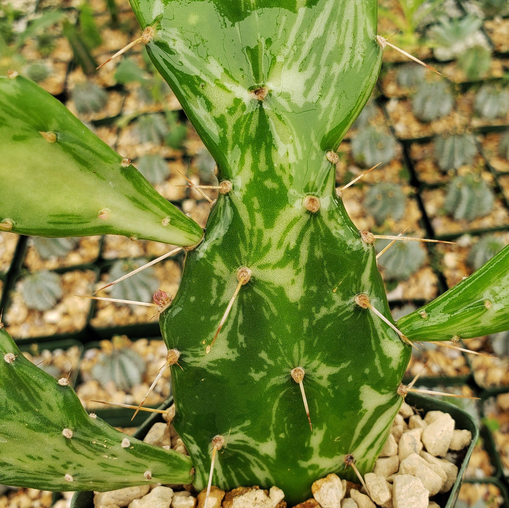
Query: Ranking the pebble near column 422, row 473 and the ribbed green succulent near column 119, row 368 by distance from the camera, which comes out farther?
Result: the ribbed green succulent
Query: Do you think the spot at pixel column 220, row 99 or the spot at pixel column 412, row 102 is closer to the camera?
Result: the spot at pixel column 220, row 99
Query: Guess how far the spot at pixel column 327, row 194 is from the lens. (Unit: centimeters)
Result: 19.1 cm
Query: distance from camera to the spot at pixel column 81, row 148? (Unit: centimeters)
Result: 17.9 cm
